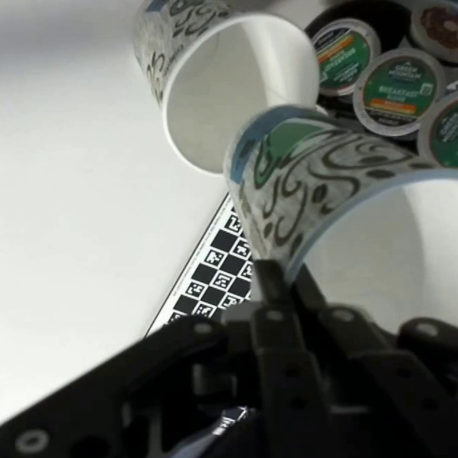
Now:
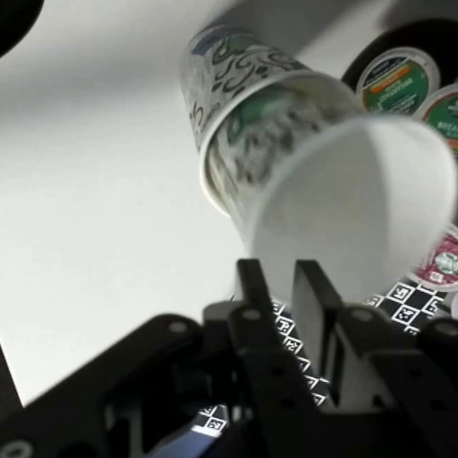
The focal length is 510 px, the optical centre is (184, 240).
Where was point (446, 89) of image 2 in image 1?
[386, 54]
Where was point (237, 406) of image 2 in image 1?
on the gripper
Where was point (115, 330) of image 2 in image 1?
[62, 307]
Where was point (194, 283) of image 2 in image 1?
[143, 258]
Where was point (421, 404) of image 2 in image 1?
on the gripper
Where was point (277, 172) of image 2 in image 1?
moved
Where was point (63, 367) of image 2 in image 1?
[6, 348]
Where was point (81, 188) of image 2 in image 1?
[28, 153]
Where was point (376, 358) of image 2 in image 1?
on the gripper
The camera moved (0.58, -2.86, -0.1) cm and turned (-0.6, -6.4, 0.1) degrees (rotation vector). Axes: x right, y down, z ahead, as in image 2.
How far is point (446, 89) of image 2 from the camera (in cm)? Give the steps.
Same point in image 1: (386, 54)
Lens distortion: small
Corrected for the turn = (386, 54) rotated by (0.6, 6.4, -0.1) degrees = (456, 37)
Shift in y = 37 - 89 = -52 px
Pixels from centre = 37 - 240 = -203 px
Depth = (focal length · move down - pixels from centre · move ahead) / shift = (510 · (-2.86) - (-203) · (-0.1)) / (-52) = (-1458.6 - 20.3) / (-52) = -1478.9 / (-52) = 28.4 cm
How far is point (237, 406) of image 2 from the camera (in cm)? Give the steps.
Same point in image 1: it moves with the camera, so can't triangulate
Estimated depth ≈ 10.6 cm
